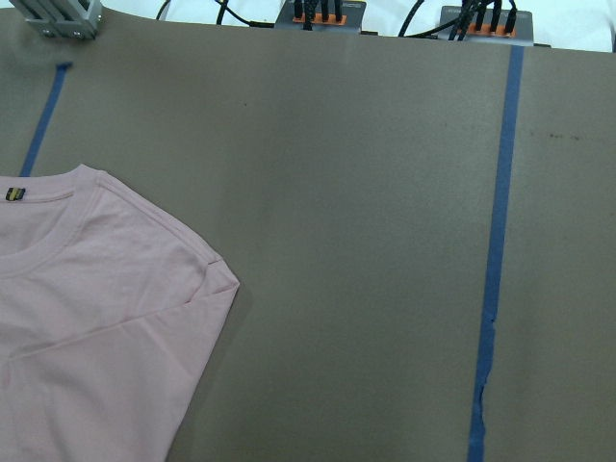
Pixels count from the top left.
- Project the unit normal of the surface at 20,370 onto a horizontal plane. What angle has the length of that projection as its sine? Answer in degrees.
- 2 deg
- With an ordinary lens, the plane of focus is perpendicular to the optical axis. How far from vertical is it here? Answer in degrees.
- 73 deg
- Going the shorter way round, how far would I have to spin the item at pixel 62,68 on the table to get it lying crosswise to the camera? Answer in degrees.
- 78 deg
